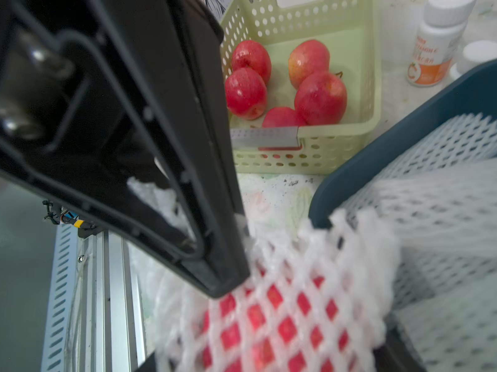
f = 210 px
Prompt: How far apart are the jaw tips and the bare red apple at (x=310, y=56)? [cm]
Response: Approx. 27.8 centimeters.

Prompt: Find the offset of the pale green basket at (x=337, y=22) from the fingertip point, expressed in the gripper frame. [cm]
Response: 9.3 centimeters to the right, 17.2 centimeters up, 36.7 centimeters forward.

